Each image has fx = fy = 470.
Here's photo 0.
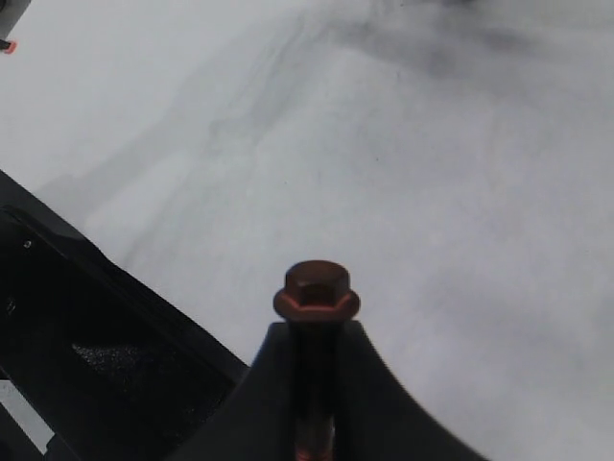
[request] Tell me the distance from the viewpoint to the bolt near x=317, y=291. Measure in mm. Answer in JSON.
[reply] {"answer_mm": 97}
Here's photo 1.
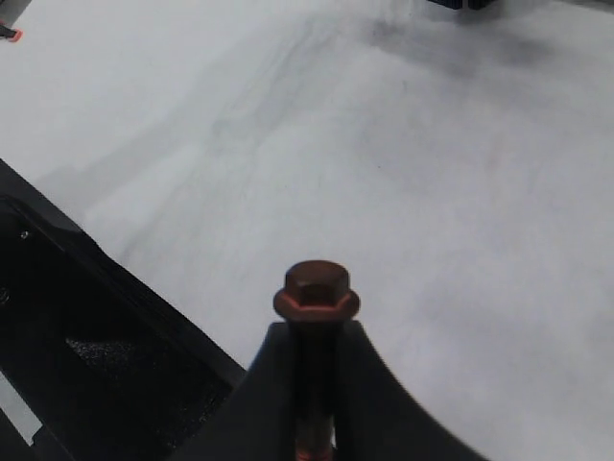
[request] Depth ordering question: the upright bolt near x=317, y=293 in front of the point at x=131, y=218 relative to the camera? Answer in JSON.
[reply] {"answer": true}
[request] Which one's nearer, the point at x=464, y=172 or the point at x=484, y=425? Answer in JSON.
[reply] {"answer": "point at x=484, y=425"}
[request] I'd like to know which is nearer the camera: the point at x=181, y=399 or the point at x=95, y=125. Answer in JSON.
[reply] {"answer": "point at x=181, y=399"}
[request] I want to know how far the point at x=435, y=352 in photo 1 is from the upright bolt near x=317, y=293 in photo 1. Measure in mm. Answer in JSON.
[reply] {"answer_mm": 255}
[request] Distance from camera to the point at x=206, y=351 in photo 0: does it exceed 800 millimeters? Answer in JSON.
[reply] {"answer": false}
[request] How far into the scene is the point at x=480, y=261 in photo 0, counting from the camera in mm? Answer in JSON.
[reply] {"answer_mm": 329}
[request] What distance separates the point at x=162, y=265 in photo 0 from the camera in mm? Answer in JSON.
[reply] {"answer_mm": 423}
